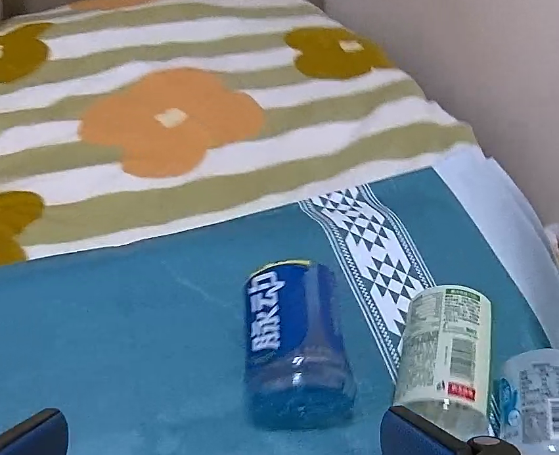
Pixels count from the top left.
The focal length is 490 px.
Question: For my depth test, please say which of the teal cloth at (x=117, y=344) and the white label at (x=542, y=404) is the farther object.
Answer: The teal cloth

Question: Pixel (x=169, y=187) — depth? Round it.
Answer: About 67 centimetres

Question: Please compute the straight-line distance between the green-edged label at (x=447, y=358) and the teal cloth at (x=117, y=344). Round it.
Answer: About 21 centimetres

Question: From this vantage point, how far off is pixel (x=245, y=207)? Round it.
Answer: About 65 centimetres

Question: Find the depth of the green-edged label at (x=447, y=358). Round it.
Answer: About 26 centimetres

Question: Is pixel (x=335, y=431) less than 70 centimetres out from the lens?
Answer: Yes

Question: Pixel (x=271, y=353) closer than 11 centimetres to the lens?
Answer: No

